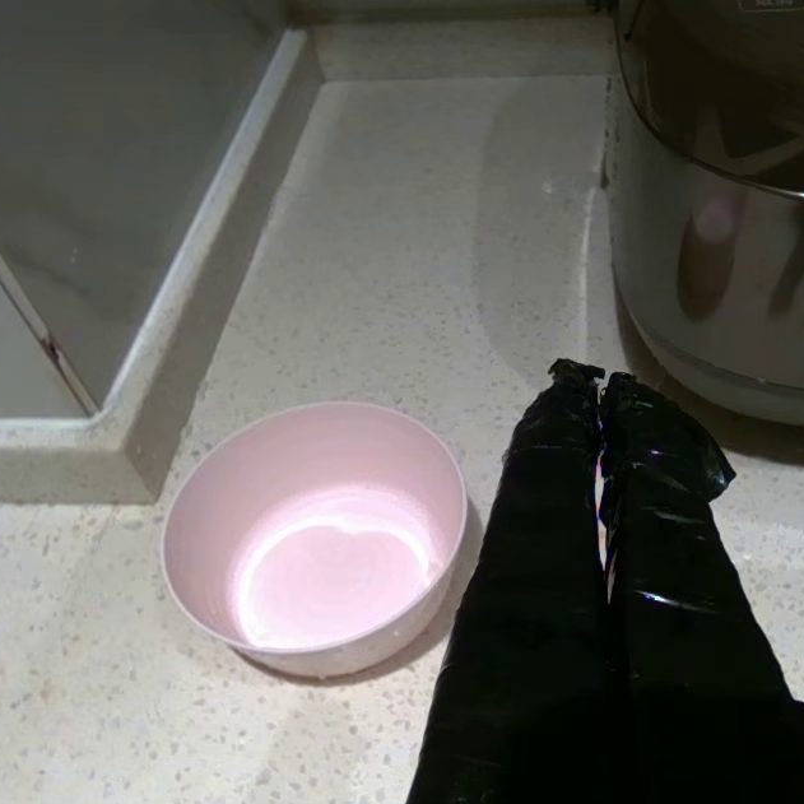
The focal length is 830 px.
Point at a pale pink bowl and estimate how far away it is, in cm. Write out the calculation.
Pixel: (315, 526)
Endpoints: (182, 486), (447, 580)
Apparent size = sqrt((447 - 182)^2 + (580 - 486)^2) = 281 px
Physical size ≈ 11.6 cm
Depth = focal length * physical size / apparent size = 830 * 11.6 / 281 = 34.3 cm
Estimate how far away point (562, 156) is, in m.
0.547
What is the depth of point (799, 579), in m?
0.347
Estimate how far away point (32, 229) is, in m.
0.317
